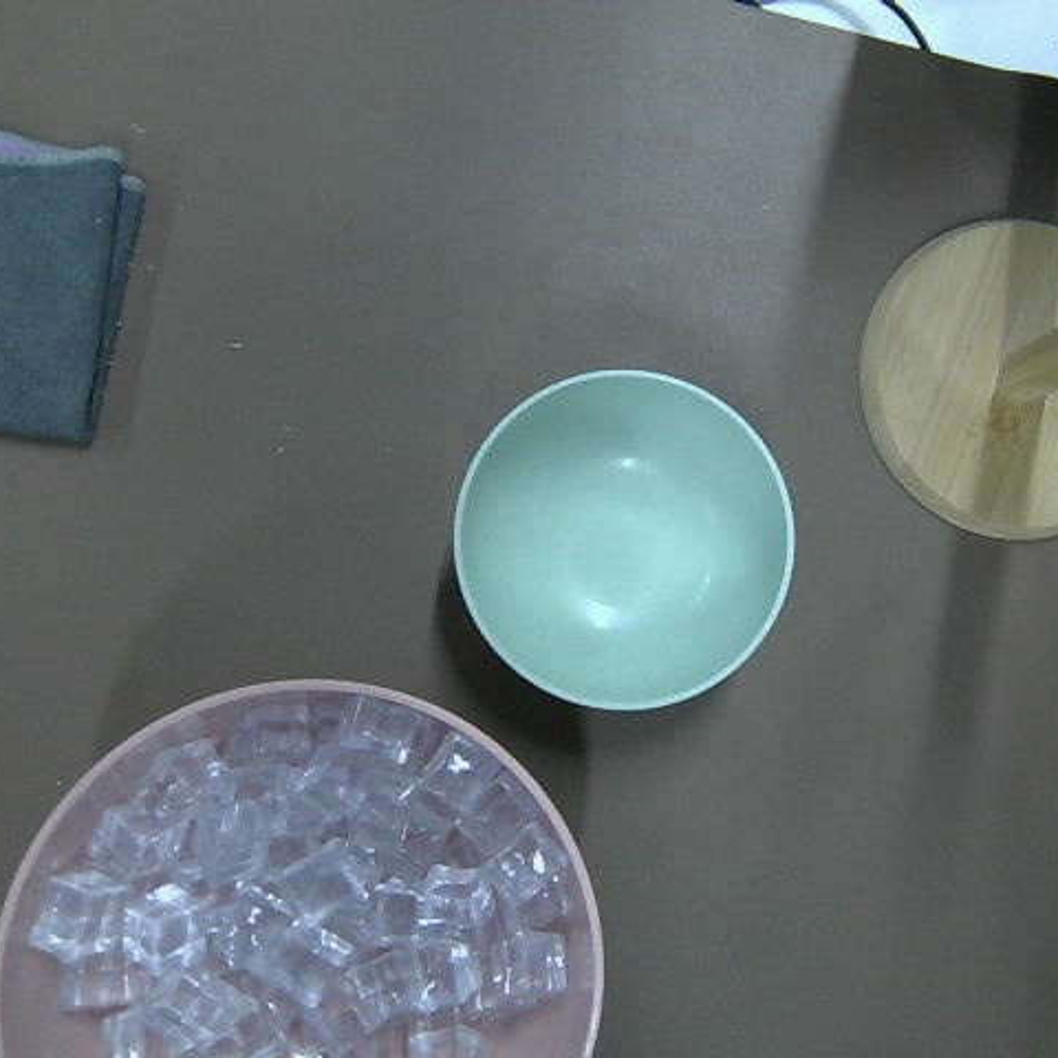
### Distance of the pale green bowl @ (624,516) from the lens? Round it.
I'd say 45cm.

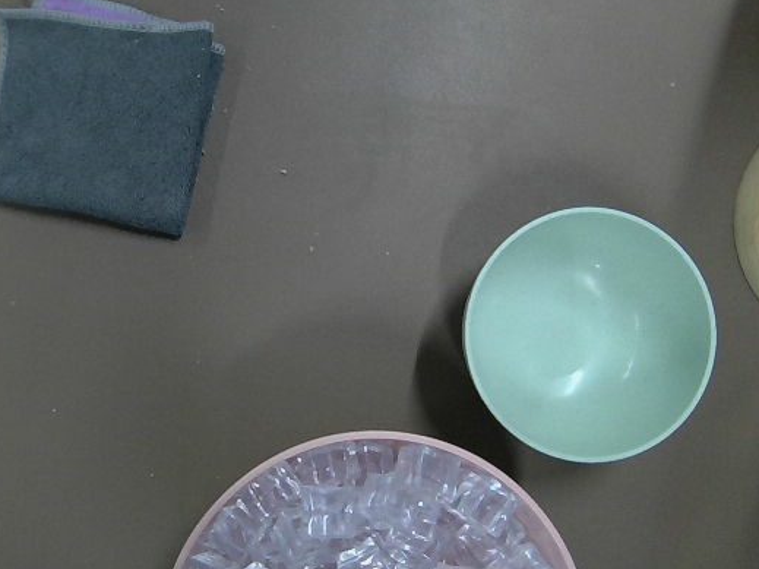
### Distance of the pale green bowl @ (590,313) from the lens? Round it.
I'd say 40cm.

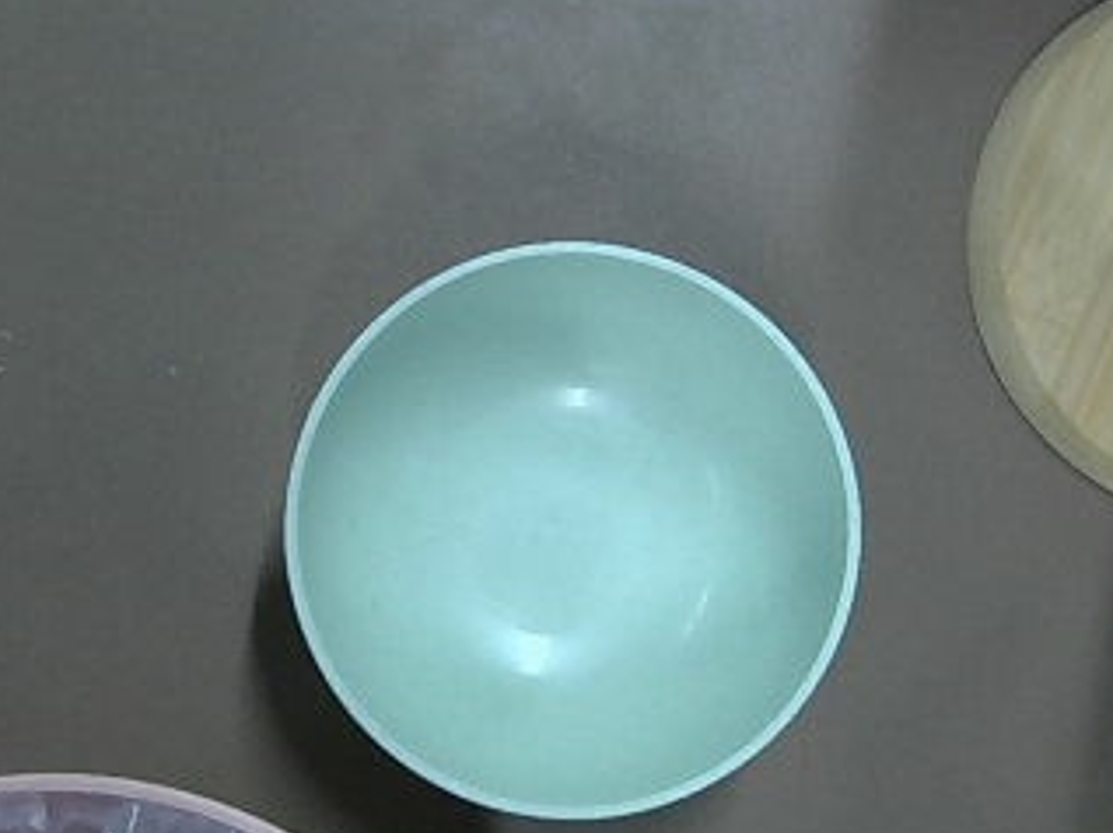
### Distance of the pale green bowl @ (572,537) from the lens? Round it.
I'd say 42cm.

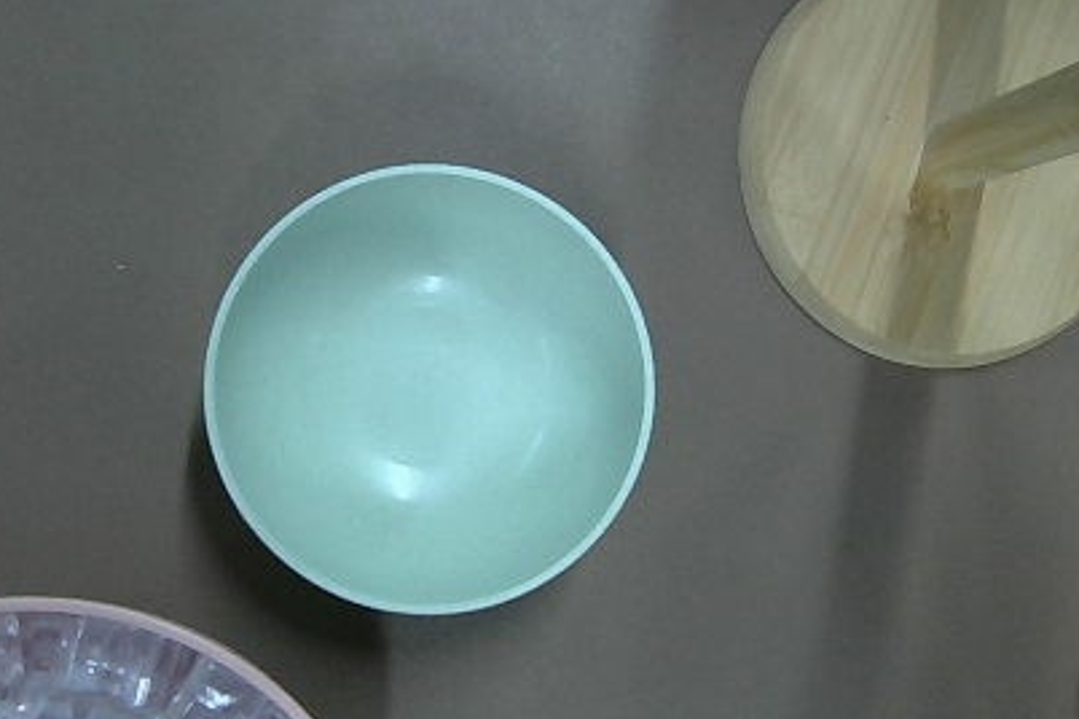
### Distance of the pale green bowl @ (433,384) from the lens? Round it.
I'd say 42cm.

